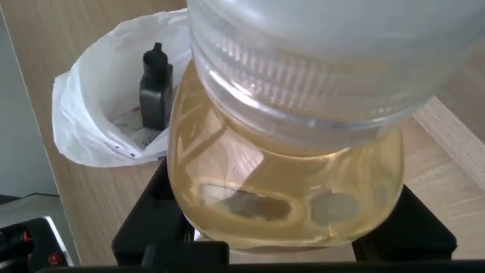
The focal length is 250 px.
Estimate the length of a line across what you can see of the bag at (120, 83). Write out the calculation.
Physical span: about 22.3 cm
Edge pixels: (115, 27), (128, 165)
Apparent span = sqrt((128 - 115)^2 + (165 - 27)^2) = 139 px
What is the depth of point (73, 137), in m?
0.311
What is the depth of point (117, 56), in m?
0.406
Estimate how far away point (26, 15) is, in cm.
45.1
